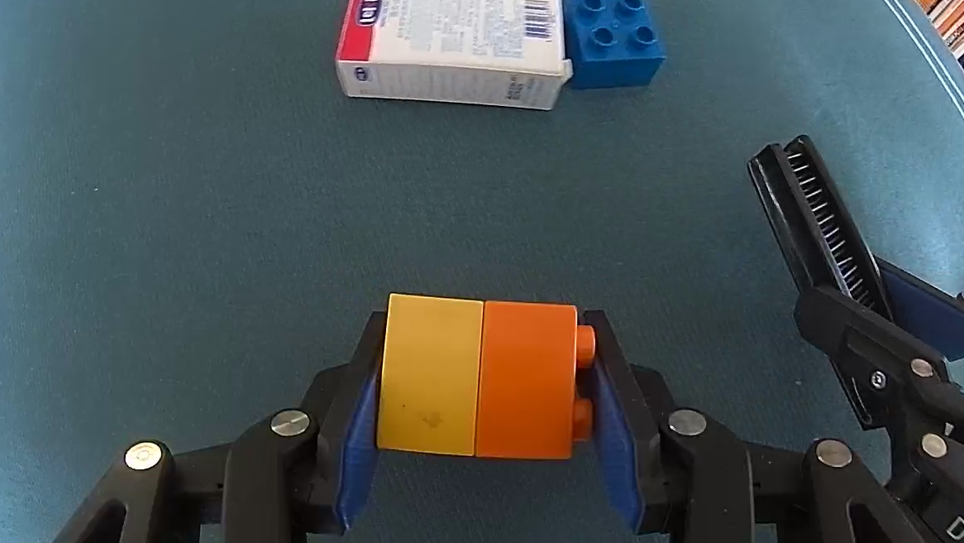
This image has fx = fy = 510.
[request] In the photo, is the blue toy brick near (x=613, y=45) right or left of the yellow plastic block near (x=433, y=336)?
[reply] right
[request] Does the blue toy brick near (x=613, y=45) need to move down or up in the image so that it reaches the yellow plastic block near (x=433, y=336)?
[reply] down
[request] Is the yellow plastic block near (x=433, y=336) narrow enough to fit between gripper fingers that open to 0.04 m?
[reply] yes
[request] On screen, relative to the orange plastic block near (x=534, y=347), is the blue toy brick near (x=613, y=45) up or down?
[reply] up
[request] Can you tell whether the orange plastic block near (x=534, y=347) is farther from the camera or closer to it than the blue toy brick near (x=613, y=45)?
[reply] closer
[request] In camera depth, does carrying the blue toy brick near (x=613, y=45) to the yellow plastic block near (x=433, y=336) take it farther from the lens or closer to the lens?
[reply] closer
